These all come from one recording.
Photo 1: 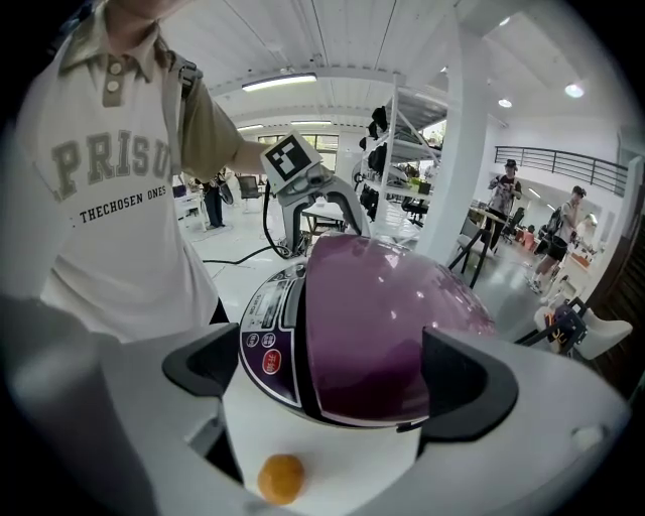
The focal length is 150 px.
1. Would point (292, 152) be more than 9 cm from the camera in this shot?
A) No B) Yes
B
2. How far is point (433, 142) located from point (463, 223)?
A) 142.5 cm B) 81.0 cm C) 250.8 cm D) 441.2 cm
B
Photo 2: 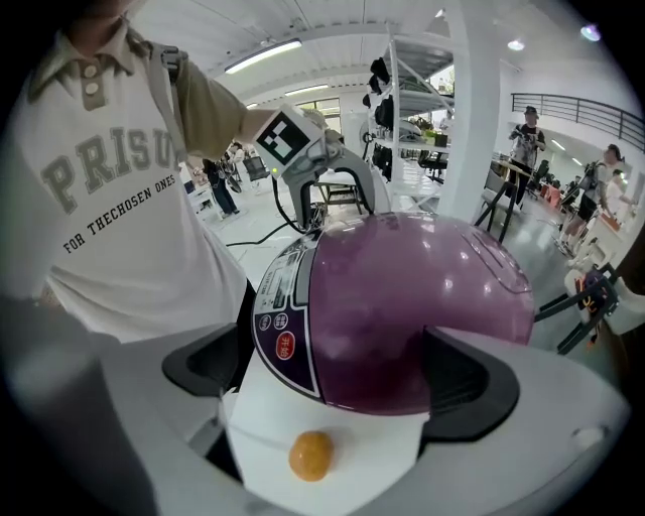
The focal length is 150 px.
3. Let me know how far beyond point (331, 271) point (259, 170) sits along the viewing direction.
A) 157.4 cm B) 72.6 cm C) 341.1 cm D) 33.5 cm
C
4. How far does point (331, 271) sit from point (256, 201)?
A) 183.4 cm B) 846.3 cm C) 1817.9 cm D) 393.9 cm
D
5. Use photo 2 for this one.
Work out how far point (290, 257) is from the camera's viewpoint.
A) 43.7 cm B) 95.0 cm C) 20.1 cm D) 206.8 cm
C
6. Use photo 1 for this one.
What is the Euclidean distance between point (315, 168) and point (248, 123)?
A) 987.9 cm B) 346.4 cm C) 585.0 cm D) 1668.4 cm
C
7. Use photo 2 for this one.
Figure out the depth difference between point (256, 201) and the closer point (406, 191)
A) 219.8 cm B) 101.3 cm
A
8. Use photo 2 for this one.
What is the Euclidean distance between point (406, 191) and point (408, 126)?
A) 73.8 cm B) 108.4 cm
A
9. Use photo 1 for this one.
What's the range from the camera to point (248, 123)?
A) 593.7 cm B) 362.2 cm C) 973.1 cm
B
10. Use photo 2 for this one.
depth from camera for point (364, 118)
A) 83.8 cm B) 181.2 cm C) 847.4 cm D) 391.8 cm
D
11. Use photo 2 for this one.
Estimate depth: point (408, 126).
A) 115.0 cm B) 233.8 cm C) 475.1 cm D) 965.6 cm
A
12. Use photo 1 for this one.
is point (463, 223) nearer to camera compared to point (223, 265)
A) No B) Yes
B
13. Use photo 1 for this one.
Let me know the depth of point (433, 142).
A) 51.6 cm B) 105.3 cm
B
